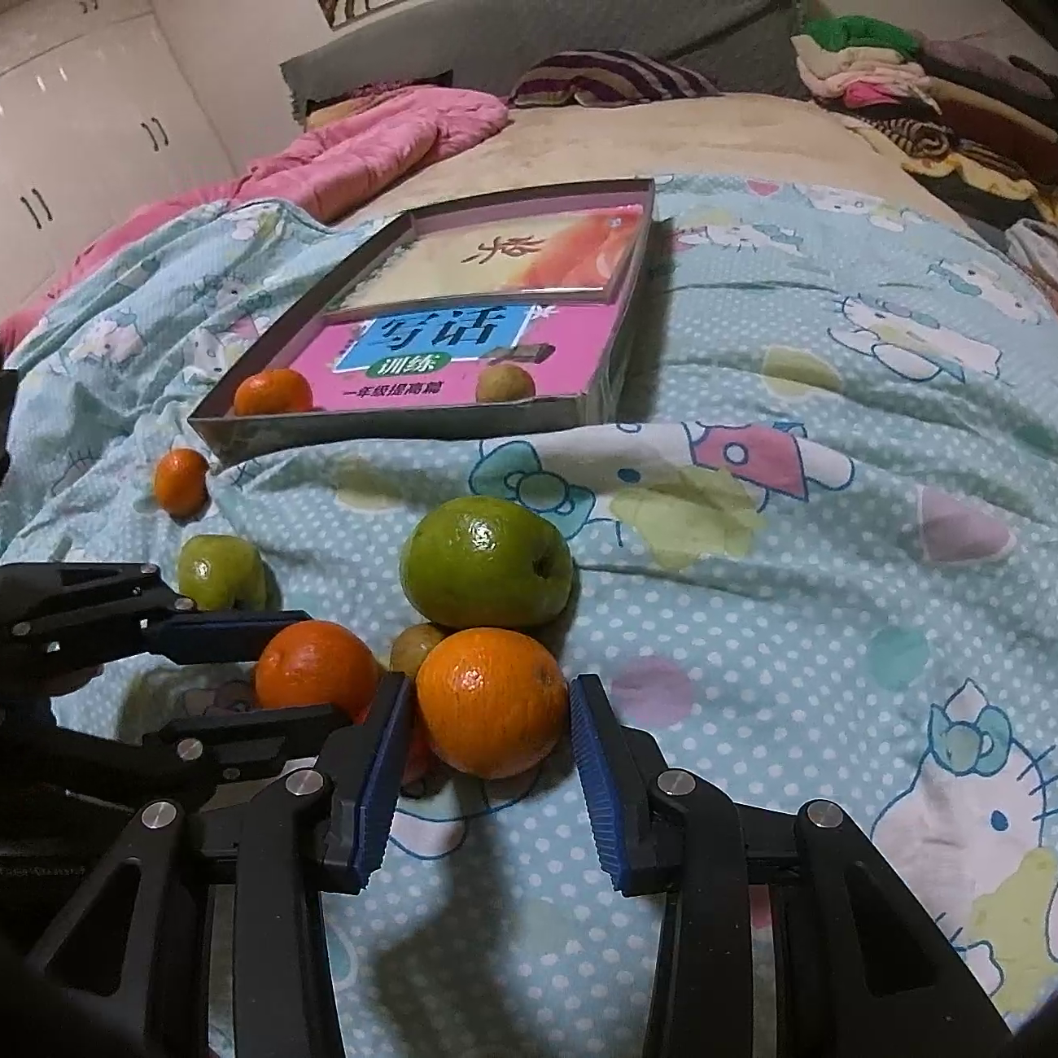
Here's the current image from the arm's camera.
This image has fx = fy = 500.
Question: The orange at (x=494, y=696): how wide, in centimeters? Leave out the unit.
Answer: 3.4

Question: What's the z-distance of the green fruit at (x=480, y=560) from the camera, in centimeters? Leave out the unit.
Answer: 12.9

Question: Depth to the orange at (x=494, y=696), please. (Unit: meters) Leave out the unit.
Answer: 0.108

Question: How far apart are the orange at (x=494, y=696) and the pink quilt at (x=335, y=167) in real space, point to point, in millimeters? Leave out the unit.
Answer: 813

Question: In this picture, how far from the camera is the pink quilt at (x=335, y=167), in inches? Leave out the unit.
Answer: 22.2

